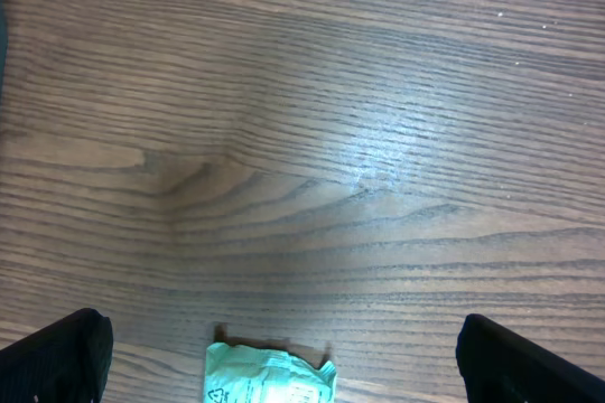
**Question:** Is the green packet positioned to the left or right of the gripper in this frame?
**Answer:** Left.

**Question:** How far above or below the gripper's pointing line is the green packet in the wrist camera image? A rough figure will do.
**Answer:** 0.11 metres down.

**Question:** Along the tool's pointing axis, how far past the tip is the green packet? A rough figure will do.
**Answer:** Roughly 0.07 metres.

